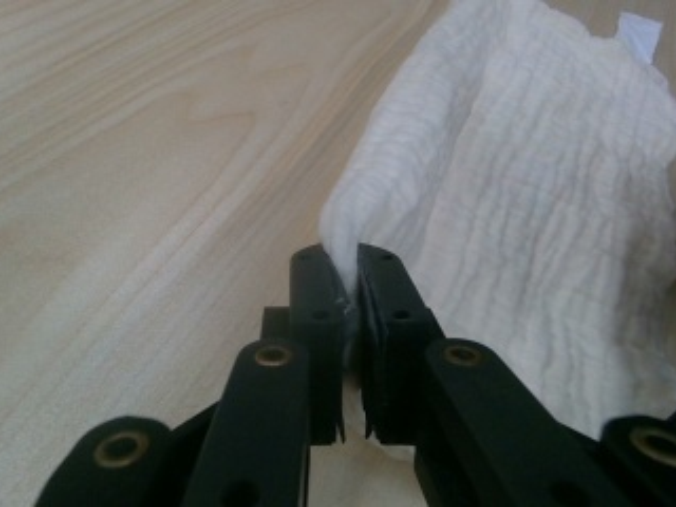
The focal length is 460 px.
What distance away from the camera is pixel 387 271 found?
0.092m

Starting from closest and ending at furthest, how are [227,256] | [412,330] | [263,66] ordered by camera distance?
[412,330] < [227,256] < [263,66]

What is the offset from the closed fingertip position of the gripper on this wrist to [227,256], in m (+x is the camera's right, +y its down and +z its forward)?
(-0.033, -0.007, 0.020)

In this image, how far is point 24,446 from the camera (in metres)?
0.094

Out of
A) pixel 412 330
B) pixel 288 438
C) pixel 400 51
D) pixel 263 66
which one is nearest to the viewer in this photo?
pixel 288 438

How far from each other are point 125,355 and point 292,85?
119 millimetres

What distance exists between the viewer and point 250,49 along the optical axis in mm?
180

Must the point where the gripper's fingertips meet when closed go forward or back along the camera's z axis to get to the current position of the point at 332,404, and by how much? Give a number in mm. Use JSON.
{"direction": "back", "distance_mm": 35}

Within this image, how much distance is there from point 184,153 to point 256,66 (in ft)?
0.178

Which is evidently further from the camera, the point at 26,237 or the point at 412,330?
the point at 26,237

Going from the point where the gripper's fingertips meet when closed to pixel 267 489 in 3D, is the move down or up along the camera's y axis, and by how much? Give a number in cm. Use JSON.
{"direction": "down", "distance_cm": 1.7}

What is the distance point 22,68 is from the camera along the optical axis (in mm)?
136

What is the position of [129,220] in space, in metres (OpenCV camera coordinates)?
(-0.060, -0.009, 0.127)

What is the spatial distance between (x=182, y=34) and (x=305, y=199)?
82 millimetres

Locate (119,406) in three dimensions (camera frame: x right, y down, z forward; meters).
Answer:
(-0.052, 0.037, 0.105)

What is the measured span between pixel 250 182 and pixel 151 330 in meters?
0.058

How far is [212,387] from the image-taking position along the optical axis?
0.115 m

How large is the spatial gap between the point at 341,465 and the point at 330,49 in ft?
0.539

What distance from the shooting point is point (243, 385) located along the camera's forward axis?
6.4cm

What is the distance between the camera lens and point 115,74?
149 mm

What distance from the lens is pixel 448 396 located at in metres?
0.063

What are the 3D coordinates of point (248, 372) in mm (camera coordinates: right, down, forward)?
(-13, 18, 67)

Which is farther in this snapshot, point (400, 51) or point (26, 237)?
point (400, 51)

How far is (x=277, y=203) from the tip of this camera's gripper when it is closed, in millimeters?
47

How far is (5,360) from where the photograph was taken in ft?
0.326

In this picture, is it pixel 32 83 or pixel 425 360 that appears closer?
pixel 425 360
